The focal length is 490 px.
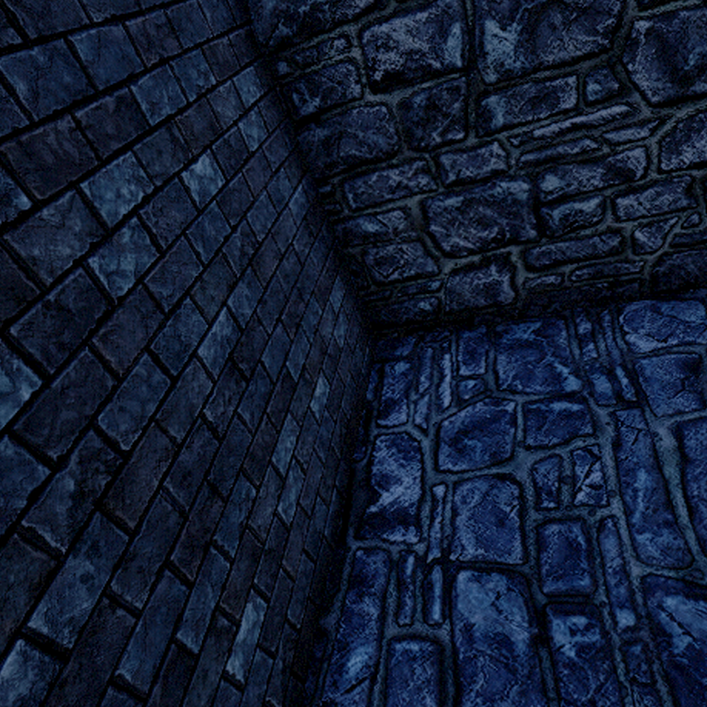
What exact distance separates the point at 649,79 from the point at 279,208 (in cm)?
241

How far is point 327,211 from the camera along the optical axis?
394 centimetres

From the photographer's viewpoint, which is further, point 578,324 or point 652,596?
point 578,324

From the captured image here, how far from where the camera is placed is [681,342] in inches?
135

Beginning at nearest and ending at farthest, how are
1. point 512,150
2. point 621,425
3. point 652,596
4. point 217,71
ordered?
point 652,596, point 217,71, point 621,425, point 512,150

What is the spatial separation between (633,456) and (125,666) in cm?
279

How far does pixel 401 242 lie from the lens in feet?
13.1

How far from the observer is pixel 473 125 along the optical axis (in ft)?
11.0

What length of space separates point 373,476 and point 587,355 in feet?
6.10

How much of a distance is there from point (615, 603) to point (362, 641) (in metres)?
1.32

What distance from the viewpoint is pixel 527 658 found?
7.50 feet

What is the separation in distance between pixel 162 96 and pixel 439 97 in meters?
1.83

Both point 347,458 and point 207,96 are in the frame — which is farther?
point 347,458

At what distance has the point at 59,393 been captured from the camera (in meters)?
1.54

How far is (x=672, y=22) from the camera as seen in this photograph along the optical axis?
2800 mm

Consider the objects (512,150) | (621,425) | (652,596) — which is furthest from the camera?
(512,150)

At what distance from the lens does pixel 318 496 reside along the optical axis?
3.03 metres

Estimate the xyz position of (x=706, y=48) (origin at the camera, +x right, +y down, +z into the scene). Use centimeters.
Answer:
(207, -178, 284)

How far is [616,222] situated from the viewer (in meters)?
3.58

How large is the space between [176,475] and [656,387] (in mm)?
3032

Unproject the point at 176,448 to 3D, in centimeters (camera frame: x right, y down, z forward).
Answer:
(-69, 38, 196)

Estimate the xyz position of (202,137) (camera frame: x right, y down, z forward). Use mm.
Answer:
(-723, -1041, 2479)

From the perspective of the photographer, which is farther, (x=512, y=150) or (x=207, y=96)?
(x=512, y=150)
